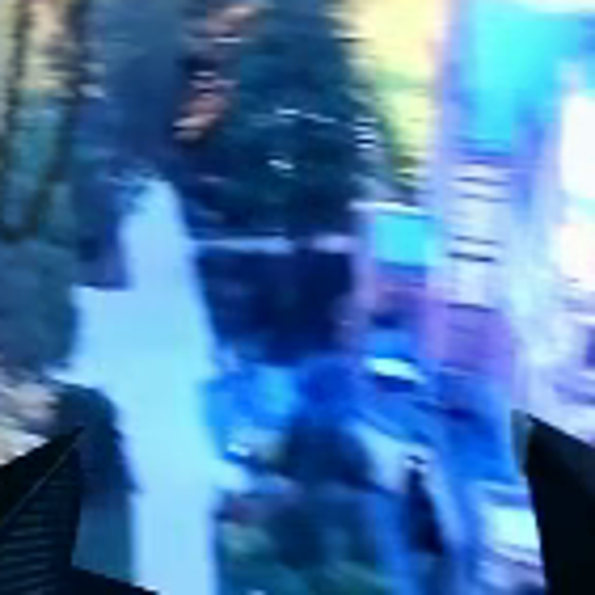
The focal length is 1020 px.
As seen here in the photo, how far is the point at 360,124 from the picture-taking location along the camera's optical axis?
350mm

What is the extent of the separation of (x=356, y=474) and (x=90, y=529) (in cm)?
10.0

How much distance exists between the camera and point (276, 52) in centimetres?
35.5

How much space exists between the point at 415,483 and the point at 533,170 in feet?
0.370

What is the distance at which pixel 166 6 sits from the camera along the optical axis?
36.2 centimetres

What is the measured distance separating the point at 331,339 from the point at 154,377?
0.216ft

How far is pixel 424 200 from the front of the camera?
13.63 inches

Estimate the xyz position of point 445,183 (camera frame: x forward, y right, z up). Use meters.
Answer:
(0.345, 0.050, 0.039)

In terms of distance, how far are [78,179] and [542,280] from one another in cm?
16.8

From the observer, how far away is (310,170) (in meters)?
0.353

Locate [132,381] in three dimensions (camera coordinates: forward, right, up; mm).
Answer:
(365, -59, -31)

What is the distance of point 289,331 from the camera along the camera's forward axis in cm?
35.5

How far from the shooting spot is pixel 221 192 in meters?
0.359

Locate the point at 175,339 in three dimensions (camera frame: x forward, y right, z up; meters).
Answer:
(0.362, -0.044, -0.015)

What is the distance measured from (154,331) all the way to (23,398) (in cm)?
5.7

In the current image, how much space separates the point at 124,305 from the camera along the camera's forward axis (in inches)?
14.40

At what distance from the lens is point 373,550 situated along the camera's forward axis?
0.350 meters

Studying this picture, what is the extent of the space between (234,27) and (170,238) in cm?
7.8
